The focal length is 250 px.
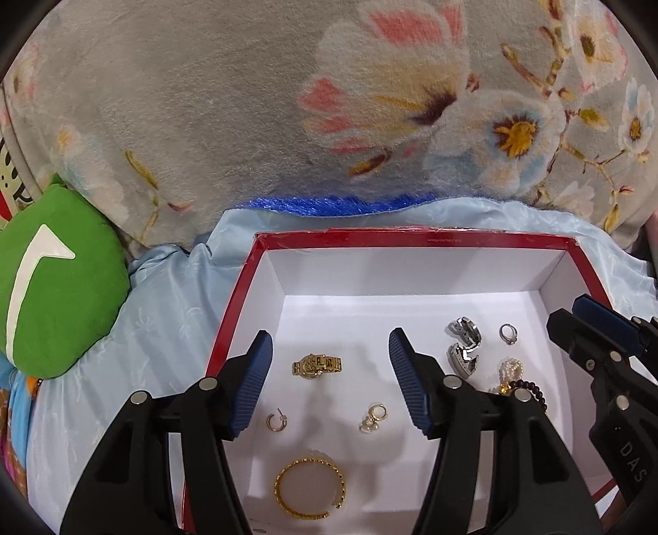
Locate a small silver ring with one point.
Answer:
(508, 332)

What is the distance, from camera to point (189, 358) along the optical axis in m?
0.231

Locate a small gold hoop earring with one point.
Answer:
[276, 420]

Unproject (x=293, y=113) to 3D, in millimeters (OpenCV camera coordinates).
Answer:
(-36, -156, 222)

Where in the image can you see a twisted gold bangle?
(309, 488)

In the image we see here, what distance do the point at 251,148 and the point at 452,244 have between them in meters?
0.232

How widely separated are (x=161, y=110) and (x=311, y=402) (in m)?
0.332

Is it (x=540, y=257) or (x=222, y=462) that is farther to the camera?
(x=540, y=257)

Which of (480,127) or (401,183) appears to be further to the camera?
(401,183)

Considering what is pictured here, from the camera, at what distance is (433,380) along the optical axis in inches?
3.05

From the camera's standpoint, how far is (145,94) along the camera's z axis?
6.60 inches

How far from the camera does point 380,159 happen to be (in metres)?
0.272

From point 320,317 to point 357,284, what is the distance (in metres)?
0.050

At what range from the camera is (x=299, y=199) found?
31.6 centimetres

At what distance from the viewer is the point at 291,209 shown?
30.5cm

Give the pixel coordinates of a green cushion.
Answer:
(61,280)

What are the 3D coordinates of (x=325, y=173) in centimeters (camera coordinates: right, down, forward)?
(-0.5, -11.2, 29.1)

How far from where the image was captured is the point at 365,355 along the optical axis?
22.3cm

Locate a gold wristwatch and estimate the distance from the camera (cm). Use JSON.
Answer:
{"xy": [316, 366], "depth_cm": 21.4}

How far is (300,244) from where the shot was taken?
21.7 cm

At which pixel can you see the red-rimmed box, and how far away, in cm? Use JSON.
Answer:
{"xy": [411, 241], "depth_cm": 20.3}

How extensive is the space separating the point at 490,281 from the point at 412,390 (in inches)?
8.00
